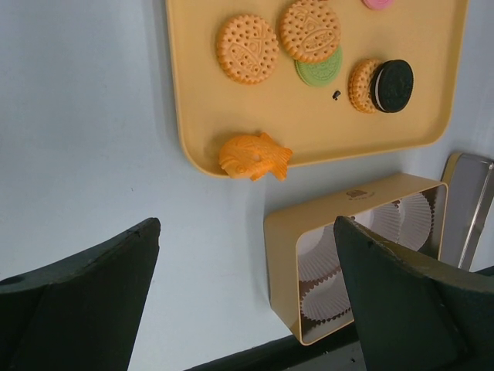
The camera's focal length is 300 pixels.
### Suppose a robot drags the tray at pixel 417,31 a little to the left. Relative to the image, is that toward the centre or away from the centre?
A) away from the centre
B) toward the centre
B

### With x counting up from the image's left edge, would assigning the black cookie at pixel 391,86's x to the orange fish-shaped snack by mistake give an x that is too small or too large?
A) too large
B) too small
A

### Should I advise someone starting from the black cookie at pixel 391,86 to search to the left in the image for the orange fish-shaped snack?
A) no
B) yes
B

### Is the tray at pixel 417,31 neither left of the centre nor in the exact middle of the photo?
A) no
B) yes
B

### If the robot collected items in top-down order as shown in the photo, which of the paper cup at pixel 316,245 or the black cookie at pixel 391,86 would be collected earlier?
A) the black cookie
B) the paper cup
A

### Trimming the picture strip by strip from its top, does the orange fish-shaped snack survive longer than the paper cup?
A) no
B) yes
A

